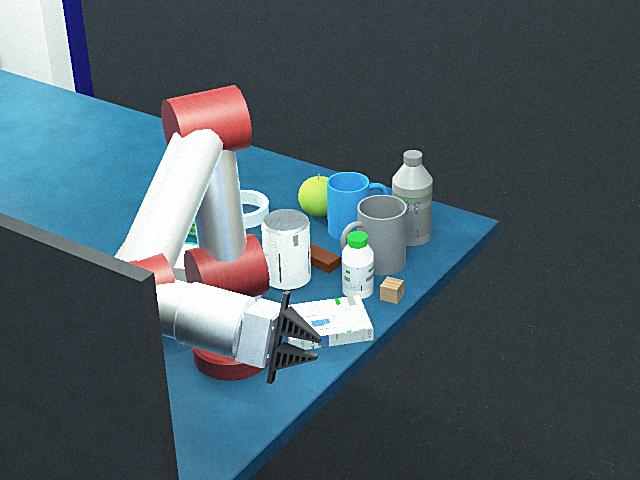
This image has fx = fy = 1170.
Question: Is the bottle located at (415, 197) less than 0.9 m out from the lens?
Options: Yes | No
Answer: No

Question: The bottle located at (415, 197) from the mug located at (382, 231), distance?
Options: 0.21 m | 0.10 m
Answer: 0.10 m

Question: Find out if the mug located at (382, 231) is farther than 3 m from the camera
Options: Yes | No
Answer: No

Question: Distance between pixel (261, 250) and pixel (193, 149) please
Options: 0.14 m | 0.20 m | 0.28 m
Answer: 0.20 m

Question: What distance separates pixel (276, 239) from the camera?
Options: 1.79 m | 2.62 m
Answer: 1.79 m

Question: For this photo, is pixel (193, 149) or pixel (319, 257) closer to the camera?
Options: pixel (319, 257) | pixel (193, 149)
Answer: pixel (193, 149)

